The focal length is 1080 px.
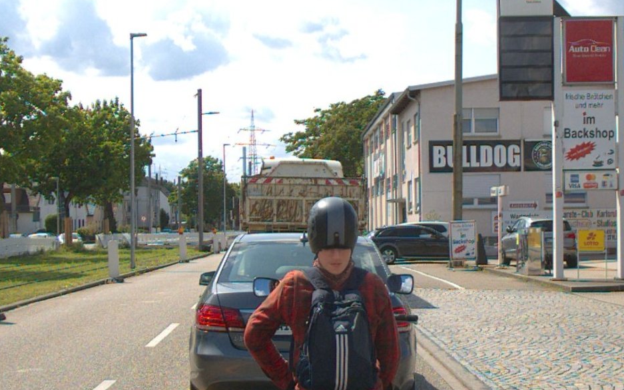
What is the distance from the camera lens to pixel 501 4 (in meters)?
25.5

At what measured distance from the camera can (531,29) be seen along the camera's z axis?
25.7 meters

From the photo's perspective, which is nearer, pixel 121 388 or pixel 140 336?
pixel 121 388

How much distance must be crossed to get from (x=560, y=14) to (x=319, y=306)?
2235cm

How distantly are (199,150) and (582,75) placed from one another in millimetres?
46490

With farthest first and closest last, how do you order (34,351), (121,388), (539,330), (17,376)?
(539,330)
(34,351)
(17,376)
(121,388)

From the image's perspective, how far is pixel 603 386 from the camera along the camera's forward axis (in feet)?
32.5

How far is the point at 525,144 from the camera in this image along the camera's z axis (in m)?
49.8

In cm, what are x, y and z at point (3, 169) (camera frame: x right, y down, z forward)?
(-1580, -123, 5537)

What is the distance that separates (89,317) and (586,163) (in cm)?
1294

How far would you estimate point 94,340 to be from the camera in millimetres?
14735

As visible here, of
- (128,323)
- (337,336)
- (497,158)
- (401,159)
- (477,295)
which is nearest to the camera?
(337,336)

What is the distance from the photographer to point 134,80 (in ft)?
137

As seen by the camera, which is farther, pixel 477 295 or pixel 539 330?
pixel 477 295

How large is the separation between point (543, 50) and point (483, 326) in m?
11.1

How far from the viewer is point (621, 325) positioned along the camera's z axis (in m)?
15.4

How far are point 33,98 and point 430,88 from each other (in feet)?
72.5

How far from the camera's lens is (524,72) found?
2565 cm

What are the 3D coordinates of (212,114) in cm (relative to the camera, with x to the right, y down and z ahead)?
(-649, -497, 7013)

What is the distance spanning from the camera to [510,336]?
14570 millimetres

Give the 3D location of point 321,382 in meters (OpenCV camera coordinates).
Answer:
(0.04, 0.76, 4.58)

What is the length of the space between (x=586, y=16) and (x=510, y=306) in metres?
9.13

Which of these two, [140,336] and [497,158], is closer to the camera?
[140,336]
